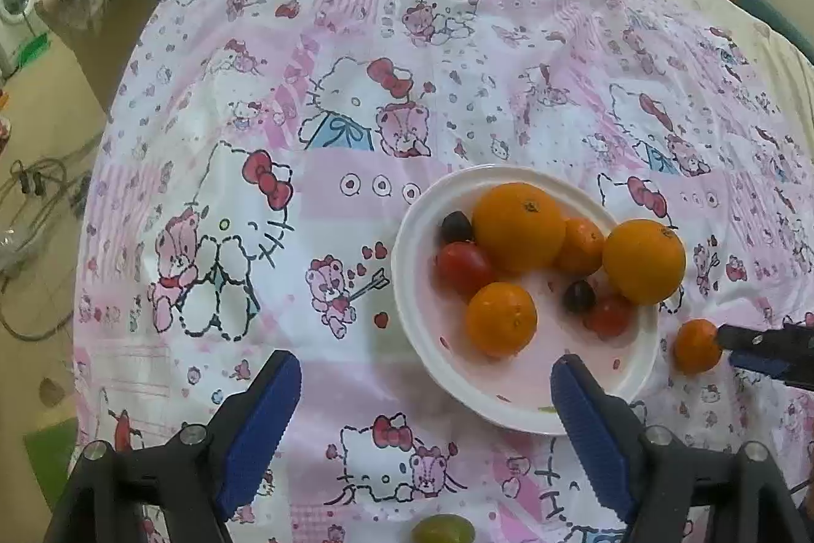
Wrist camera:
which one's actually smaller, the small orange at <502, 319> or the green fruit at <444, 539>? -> the green fruit
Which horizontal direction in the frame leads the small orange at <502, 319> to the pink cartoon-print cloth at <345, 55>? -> left
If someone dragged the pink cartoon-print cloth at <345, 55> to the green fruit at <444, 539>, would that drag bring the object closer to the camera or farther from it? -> closer
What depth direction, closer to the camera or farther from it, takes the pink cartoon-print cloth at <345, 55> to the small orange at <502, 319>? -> closer
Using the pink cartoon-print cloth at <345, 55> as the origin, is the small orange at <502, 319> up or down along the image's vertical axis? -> down
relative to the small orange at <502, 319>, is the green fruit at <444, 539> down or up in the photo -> down
